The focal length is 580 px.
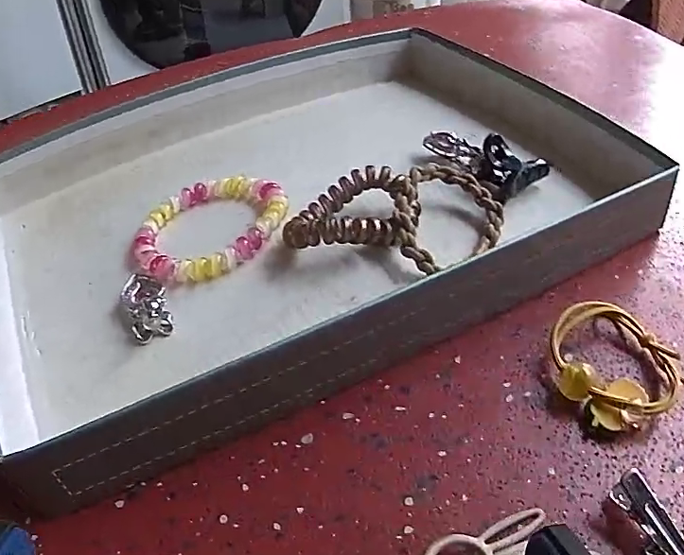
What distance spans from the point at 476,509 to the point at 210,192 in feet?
0.61

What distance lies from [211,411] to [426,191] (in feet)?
0.51

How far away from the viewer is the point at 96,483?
15.5 centimetres

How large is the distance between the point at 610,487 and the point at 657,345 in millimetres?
59

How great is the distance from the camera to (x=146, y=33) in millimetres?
1104

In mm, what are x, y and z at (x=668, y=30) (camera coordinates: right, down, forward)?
(522, -406, 767)

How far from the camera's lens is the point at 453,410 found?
18.5 cm

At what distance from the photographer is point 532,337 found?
0.683 ft

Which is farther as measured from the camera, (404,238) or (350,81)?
(350,81)

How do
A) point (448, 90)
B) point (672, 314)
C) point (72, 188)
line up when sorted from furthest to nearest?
1. point (448, 90)
2. point (72, 188)
3. point (672, 314)

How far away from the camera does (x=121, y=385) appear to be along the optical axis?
194 mm

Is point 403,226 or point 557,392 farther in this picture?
point 403,226

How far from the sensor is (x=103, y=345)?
0.21 m

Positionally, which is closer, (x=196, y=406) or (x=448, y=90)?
(x=196, y=406)

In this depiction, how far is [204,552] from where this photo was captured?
0.492 feet

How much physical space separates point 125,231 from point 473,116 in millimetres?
206

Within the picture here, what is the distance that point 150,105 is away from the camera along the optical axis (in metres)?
0.31

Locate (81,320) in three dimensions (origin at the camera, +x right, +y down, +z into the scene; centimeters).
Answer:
(-10.5, 1.6, 22.0)

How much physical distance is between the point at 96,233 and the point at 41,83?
3.443ft

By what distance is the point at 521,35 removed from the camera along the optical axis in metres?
0.47

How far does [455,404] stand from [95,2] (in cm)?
114.5

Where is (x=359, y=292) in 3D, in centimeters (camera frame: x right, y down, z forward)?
(0.7, 0.6, 22.2)

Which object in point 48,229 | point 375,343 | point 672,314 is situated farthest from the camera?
point 48,229
